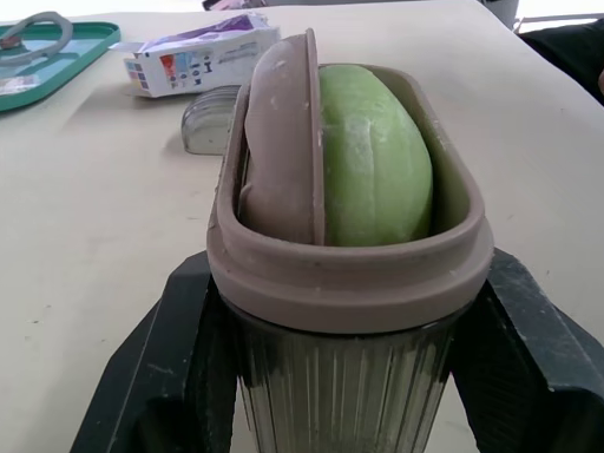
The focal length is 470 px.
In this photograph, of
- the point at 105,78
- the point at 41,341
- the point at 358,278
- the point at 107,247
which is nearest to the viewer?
the point at 358,278

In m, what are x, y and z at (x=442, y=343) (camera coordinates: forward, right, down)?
(0.069, 0.021, 0.017)

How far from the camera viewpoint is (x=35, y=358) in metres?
0.169

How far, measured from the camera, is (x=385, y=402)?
73 millimetres

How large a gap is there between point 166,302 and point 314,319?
0.95 inches

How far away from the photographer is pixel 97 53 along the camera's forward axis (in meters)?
0.441

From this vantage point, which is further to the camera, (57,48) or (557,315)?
(57,48)

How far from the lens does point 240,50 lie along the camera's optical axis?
341mm

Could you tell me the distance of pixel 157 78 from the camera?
0.332 meters

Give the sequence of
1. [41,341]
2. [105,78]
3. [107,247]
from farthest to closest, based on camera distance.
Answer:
[105,78]
[107,247]
[41,341]

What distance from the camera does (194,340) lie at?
0.062m

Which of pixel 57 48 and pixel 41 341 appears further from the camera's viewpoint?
pixel 57 48

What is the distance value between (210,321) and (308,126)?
3.2 cm

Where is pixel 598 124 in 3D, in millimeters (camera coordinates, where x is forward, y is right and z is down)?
(285, 184, -63)

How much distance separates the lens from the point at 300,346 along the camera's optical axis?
63 mm

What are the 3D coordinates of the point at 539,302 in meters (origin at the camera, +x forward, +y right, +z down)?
(0.066, 0.033, 0.011)

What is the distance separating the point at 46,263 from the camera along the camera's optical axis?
21.1 cm

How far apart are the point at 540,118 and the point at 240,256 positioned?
0.959ft

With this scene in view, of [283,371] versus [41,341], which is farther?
[41,341]

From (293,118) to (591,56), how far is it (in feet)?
3.697

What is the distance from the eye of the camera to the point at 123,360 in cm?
6.1

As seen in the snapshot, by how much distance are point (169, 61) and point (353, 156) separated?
30.1 cm

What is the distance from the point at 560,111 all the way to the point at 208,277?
0.304 metres
